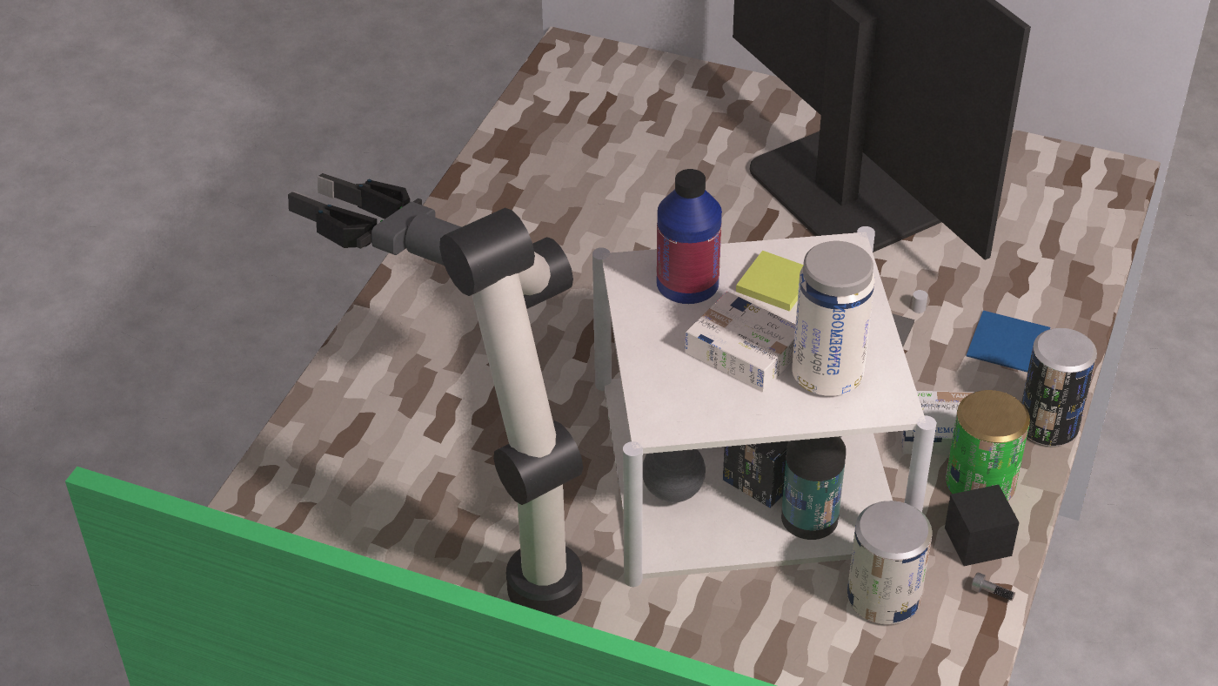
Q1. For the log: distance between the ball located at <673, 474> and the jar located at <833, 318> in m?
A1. Approximately 0.28 metres.

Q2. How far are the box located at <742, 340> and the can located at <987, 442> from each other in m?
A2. Approximately 0.28 metres.

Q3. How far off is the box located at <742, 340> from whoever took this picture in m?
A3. Approximately 1.85 metres.

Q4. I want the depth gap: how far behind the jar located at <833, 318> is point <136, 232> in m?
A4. Approximately 1.63 metres.

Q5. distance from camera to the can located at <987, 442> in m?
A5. Approximately 1.91 metres.

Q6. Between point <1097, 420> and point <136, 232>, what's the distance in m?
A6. Approximately 1.72 metres.

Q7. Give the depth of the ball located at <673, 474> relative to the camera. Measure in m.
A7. Approximately 1.94 metres.

